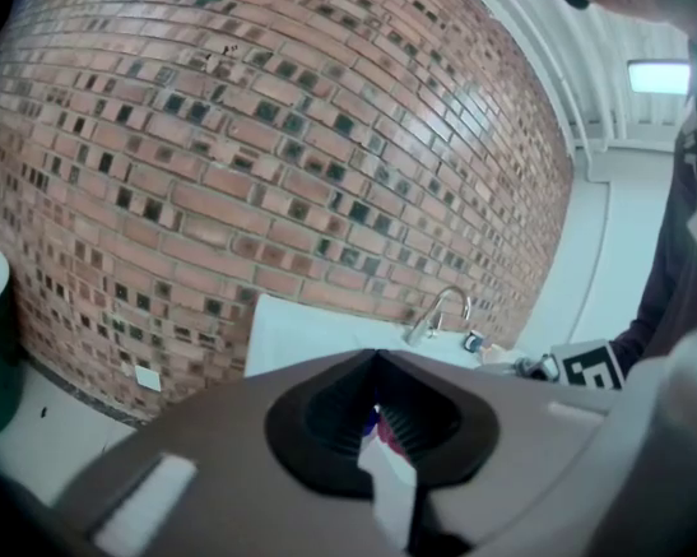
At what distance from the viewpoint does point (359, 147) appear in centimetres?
41.9

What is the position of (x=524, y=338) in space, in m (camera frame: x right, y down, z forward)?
(1.455, 0.547, 1.217)

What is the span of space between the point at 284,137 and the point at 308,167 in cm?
9.1

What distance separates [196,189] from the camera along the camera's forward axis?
1.147ft

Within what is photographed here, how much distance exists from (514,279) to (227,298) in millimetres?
1344

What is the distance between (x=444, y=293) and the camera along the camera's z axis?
23.18 inches

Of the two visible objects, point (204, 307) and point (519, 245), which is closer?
point (204, 307)

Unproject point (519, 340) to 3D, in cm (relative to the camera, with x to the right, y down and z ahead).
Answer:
(142.4, 57.2, 124.6)

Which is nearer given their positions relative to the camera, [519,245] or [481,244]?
[481,244]

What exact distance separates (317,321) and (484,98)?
1009mm

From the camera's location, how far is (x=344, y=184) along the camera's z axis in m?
0.45

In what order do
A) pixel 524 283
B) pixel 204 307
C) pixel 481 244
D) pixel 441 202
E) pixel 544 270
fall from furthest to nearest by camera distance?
pixel 544 270, pixel 524 283, pixel 481 244, pixel 441 202, pixel 204 307

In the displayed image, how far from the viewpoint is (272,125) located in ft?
1.13

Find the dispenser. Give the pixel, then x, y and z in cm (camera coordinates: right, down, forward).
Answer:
[474,342], at (57.3, 30.8, 76.4)

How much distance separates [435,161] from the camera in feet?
1.61

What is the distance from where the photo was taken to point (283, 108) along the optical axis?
0.34 meters

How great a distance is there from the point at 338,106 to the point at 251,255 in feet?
1.38

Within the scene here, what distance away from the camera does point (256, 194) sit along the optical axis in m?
0.40
